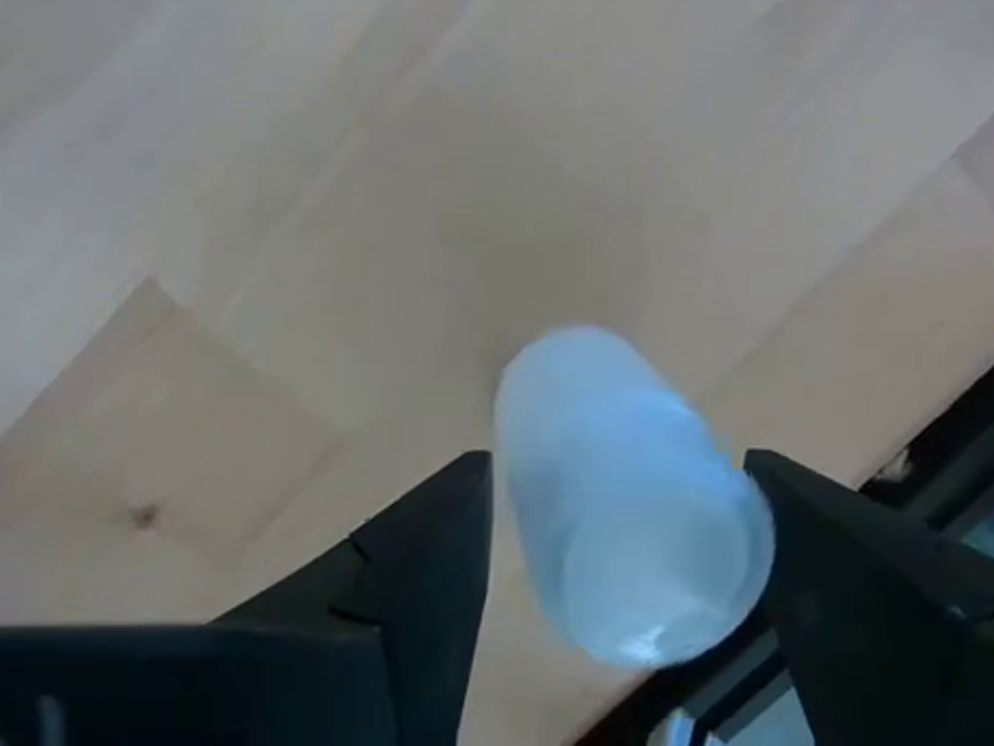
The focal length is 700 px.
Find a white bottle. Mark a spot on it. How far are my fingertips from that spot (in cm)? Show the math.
Where the fingertips would meet: at (613, 485), depth: about 11.0 cm
White bottle: at (645, 520), depth: about 8.7 cm
Forward = object depth - fingertip depth = 8.7 - 11.0 = -2.3 cm
Right of the fingertips: about 0.2 cm
Down from the fingertips: about 0.0 cm
Straight-line distance = sqrt(forward^2 + right^2 + down^2) = sqrt((-2.3)^2 + 0.2^2 + 0.0^2) = 2.3 cm
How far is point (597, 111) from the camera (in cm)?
13.0
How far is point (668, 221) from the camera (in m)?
0.139
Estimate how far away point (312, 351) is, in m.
0.136
